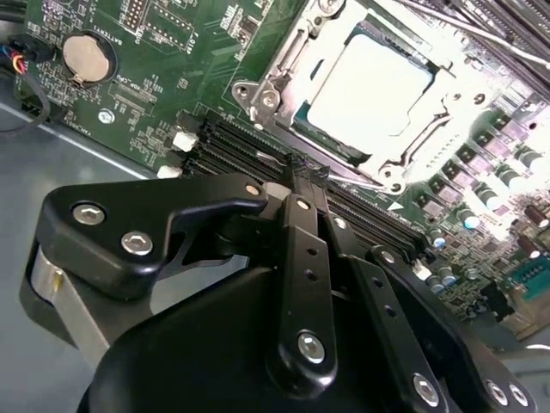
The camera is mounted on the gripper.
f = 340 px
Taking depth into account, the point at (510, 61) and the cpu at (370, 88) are 2.4 in apart.
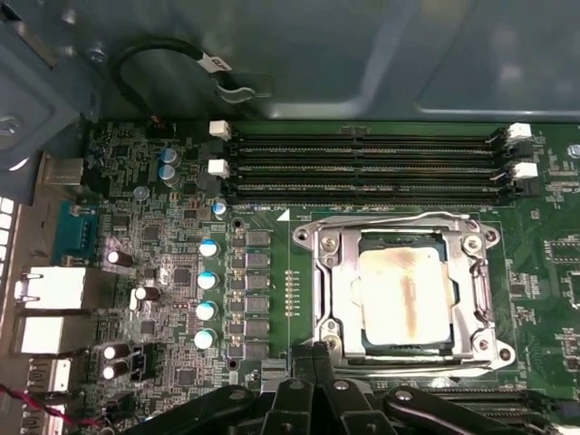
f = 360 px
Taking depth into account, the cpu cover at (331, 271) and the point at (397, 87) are 3.6 in apart.
